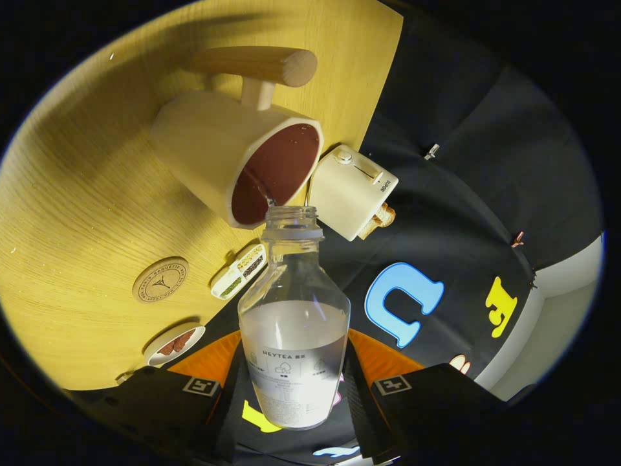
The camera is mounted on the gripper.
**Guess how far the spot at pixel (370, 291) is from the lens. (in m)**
0.697 metres

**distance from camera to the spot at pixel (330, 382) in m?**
0.092 metres

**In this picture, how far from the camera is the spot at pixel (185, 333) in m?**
0.309 metres

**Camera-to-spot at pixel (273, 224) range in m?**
0.101 metres

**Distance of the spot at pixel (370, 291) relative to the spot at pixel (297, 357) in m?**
0.672 metres

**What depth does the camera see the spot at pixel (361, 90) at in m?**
0.332 metres

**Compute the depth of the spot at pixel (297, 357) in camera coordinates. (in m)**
0.084 metres

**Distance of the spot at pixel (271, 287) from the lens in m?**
0.098 metres

